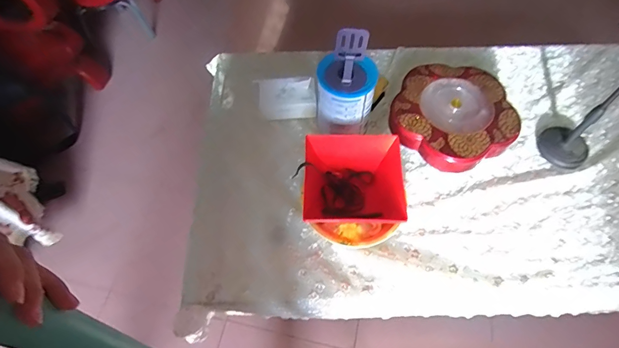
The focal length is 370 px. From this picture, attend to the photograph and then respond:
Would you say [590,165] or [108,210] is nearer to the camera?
[590,165]

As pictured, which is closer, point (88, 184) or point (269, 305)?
point (269, 305)

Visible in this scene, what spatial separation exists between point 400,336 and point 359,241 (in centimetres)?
53.8

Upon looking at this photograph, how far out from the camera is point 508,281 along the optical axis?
29.62 inches

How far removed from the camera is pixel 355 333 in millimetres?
1172

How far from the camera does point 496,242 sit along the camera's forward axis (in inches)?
31.49

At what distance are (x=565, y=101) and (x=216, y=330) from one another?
3.884ft

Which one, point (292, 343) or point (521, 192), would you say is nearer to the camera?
point (521, 192)

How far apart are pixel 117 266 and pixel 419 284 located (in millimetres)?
959

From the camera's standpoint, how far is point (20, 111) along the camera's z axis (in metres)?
1.324

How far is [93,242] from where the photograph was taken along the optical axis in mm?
1293

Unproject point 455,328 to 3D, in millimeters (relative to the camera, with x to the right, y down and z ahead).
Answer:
(450, 477, 1153)

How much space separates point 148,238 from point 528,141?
48.46 inches

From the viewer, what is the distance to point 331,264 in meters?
0.780

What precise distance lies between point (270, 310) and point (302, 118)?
18.15 inches

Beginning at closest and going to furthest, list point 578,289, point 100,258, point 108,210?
point 578,289 → point 100,258 → point 108,210

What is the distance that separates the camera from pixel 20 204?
47.99 inches

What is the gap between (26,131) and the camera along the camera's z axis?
4.527ft

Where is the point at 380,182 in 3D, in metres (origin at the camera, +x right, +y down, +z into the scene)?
(0.158, 0.018, 0.838)

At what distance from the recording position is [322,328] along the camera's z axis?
3.879ft

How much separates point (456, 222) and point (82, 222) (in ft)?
4.131

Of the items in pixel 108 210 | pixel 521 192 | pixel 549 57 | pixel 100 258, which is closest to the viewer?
pixel 521 192

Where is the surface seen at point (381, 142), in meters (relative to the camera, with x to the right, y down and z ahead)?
(0.160, -0.070, 0.835)
